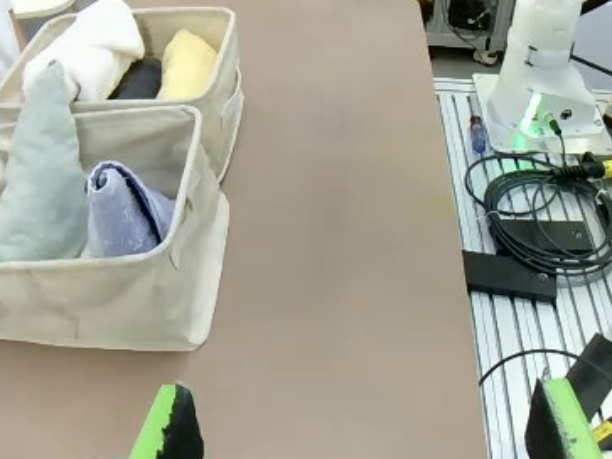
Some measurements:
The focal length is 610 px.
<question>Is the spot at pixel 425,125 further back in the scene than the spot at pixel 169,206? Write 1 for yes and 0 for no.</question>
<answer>1</answer>
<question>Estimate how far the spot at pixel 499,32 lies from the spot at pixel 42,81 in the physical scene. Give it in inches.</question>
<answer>About 91.0 inches.</answer>
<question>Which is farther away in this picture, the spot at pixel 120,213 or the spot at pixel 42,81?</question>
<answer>The spot at pixel 42,81.</answer>
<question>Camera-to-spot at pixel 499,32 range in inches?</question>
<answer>About 98.0 inches.</answer>
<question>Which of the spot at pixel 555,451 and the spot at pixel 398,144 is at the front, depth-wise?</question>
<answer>The spot at pixel 555,451.</answer>
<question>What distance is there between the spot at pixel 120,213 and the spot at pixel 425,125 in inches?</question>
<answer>About 19.2 inches.</answer>
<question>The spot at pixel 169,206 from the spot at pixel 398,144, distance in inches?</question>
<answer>About 13.9 inches.</answer>
